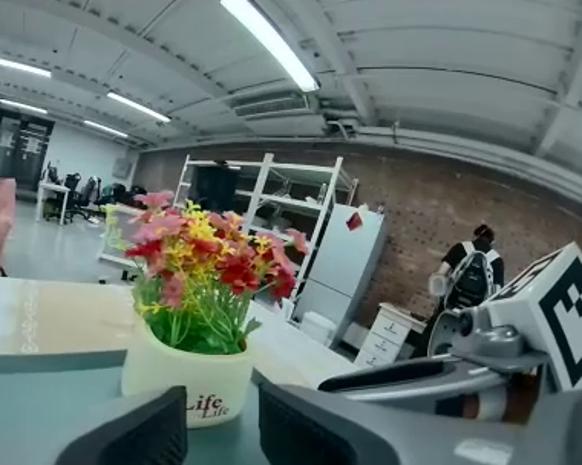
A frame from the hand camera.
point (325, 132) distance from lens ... 3.2 metres
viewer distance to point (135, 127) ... 4.4 metres
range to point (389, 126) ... 3.0 metres
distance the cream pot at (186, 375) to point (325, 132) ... 3.5 metres
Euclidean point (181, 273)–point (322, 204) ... 2.5 metres
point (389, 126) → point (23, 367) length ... 3.6 metres
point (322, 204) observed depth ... 2.6 metres
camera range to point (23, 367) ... 0.1 metres
